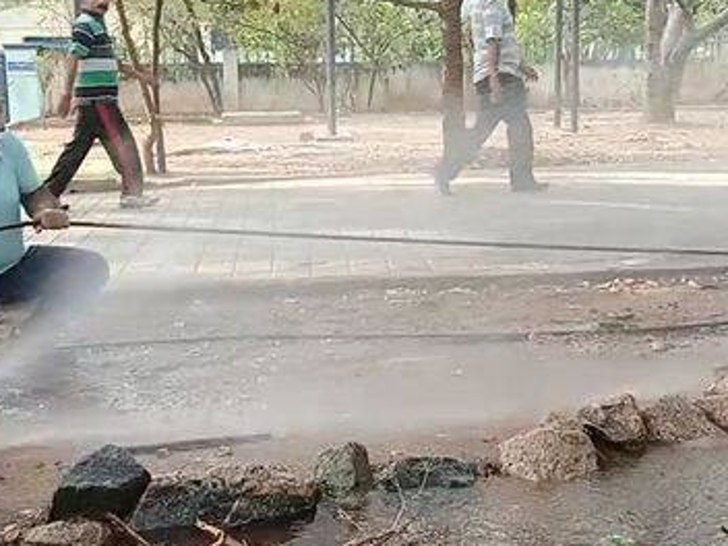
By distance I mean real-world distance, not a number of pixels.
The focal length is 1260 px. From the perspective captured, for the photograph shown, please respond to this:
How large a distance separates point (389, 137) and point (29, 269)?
13.3 meters

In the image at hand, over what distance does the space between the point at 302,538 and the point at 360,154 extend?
1206cm

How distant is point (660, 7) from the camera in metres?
19.0

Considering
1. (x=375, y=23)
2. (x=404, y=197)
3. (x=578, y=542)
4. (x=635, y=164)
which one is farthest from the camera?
(x=375, y=23)

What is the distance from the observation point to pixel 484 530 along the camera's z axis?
3.57 meters

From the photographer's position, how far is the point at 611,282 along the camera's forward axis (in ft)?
23.3

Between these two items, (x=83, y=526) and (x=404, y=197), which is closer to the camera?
(x=83, y=526)

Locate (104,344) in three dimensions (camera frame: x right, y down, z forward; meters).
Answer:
(-1.21, 0.33, 5.93)

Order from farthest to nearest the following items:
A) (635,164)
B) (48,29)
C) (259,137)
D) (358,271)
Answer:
(48,29) > (259,137) > (635,164) > (358,271)

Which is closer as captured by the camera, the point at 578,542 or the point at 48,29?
the point at 578,542

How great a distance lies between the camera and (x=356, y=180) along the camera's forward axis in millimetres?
12023

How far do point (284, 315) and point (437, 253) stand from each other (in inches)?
71.2

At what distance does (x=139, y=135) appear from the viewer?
1901 centimetres

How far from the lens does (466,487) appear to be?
3.93 m

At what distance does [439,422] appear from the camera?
182 inches

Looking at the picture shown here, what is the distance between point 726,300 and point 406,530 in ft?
11.7

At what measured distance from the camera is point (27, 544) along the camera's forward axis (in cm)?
344

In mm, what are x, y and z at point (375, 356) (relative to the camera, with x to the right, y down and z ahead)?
(52, 369, 5596)

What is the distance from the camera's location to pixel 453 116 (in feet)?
36.1

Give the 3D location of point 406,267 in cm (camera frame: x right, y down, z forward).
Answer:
(26, -3, 756)

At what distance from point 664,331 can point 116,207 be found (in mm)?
5517

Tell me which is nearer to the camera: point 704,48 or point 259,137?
point 259,137

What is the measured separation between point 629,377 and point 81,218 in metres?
5.50
